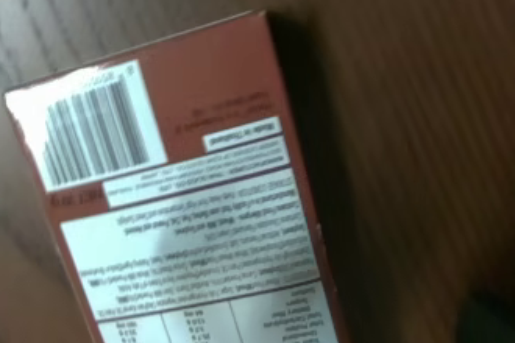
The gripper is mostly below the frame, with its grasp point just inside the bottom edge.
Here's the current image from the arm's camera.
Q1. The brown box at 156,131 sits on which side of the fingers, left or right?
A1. left

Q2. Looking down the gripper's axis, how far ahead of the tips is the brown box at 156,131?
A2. 6 centimetres

